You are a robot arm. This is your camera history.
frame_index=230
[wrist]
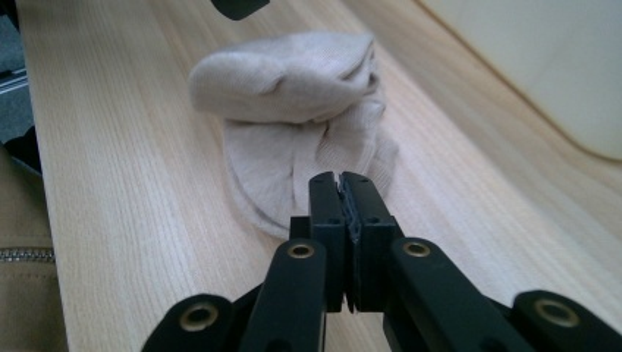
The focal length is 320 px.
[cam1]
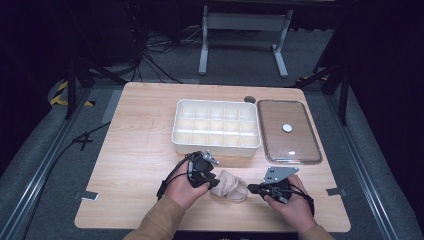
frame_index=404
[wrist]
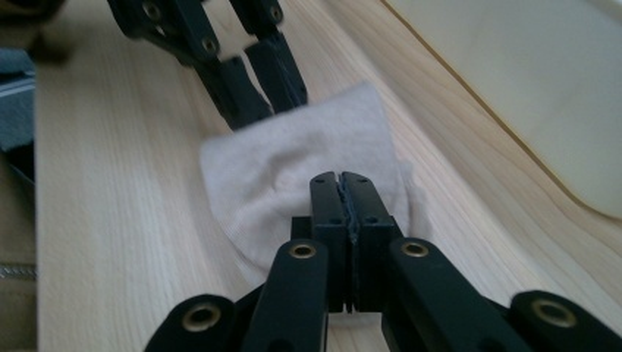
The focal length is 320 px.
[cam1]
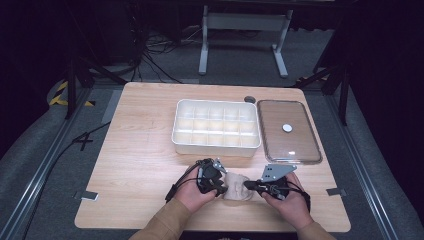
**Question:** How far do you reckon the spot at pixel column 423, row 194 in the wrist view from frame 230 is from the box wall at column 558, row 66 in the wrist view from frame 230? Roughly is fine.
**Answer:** Approx. 8cm

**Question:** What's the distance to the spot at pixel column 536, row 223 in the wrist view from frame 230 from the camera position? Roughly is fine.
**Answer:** Approx. 14cm

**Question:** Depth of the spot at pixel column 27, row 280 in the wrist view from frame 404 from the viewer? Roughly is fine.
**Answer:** Approx. 15cm

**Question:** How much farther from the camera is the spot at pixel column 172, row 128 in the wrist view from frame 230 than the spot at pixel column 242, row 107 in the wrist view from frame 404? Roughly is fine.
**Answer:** 3cm

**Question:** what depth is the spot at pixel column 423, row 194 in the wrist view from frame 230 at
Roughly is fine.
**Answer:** Approx. 15cm

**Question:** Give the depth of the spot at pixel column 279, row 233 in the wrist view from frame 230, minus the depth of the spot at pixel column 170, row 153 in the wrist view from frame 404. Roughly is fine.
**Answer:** -4cm

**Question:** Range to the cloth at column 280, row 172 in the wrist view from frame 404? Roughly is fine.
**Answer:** Approx. 12cm

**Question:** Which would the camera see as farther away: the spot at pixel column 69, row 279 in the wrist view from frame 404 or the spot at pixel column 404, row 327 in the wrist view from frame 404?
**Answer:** The spot at pixel column 69, row 279 in the wrist view from frame 404

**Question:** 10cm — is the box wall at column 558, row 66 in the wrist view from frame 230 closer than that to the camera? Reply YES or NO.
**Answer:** NO

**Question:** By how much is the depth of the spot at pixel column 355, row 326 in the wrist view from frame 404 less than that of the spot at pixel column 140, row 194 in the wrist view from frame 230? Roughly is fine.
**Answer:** 3cm

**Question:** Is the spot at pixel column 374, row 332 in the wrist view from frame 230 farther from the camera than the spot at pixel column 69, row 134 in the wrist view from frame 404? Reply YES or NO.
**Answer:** NO

